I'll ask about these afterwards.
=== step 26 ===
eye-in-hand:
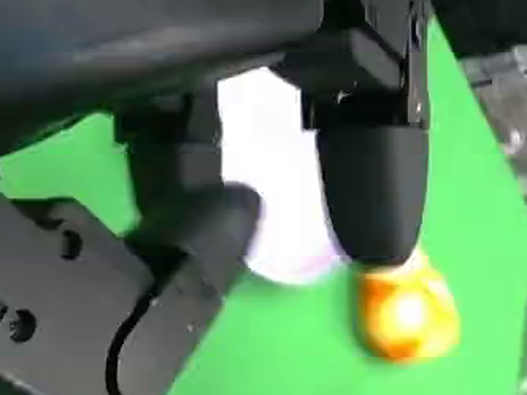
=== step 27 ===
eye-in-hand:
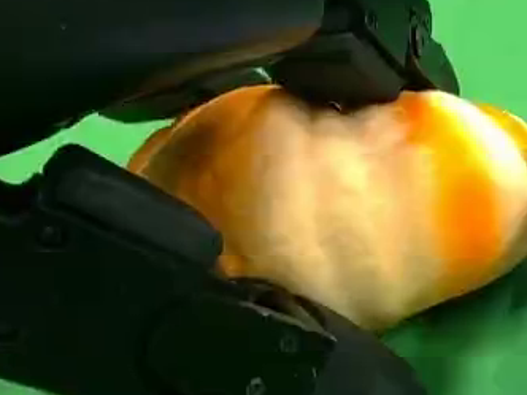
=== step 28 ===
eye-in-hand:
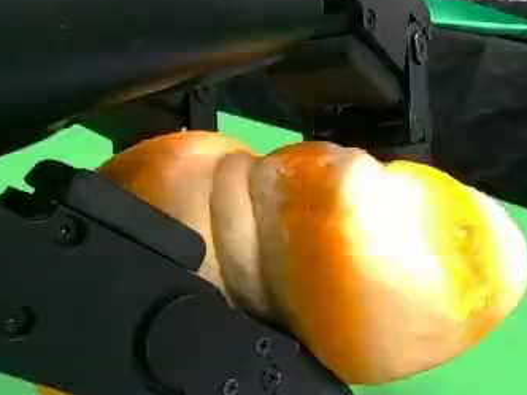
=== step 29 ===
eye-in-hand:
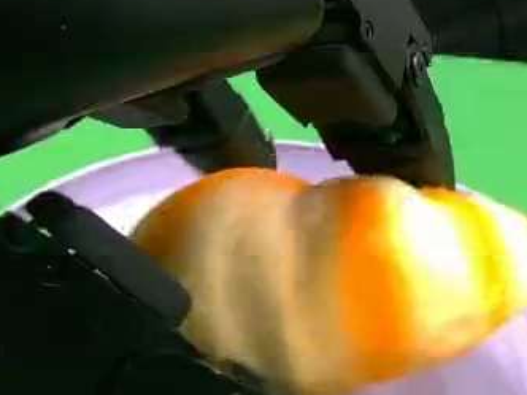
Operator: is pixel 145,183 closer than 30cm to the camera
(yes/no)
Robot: yes
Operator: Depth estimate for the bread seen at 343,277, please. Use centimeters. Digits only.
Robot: 12.0
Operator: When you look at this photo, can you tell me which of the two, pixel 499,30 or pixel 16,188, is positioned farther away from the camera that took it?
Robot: pixel 499,30
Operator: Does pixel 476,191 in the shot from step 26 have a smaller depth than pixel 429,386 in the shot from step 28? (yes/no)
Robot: no
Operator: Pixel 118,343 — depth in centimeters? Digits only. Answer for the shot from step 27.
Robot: 8.3
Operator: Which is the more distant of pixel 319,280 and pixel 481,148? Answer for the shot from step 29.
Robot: pixel 481,148
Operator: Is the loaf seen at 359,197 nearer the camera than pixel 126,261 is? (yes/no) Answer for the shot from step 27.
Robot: no
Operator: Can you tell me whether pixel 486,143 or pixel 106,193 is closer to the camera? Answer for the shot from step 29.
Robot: pixel 106,193
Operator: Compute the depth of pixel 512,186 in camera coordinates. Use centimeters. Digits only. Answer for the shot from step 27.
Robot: 11.8
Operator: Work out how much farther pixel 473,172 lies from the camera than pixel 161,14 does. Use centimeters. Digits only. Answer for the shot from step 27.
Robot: 4.6
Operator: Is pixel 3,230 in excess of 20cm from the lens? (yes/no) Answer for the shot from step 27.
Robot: no
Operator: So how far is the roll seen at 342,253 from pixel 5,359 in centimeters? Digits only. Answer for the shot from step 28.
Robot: 5.4
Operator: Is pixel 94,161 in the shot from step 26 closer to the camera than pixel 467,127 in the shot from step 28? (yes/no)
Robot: yes
